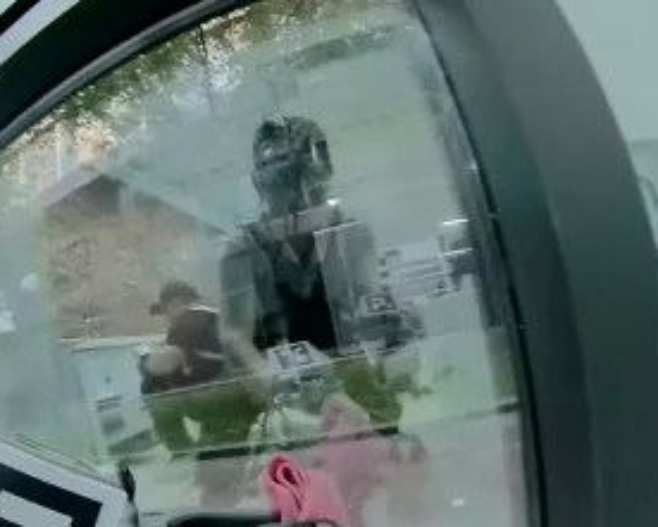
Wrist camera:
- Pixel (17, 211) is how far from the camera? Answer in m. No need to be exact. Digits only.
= 0.46
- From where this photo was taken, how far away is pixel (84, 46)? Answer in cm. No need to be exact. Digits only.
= 36
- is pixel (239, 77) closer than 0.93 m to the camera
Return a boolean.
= true
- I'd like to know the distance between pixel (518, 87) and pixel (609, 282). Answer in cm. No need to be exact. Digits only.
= 13
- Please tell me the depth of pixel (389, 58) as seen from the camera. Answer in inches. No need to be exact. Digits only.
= 14
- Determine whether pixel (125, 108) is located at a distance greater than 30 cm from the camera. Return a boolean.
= true
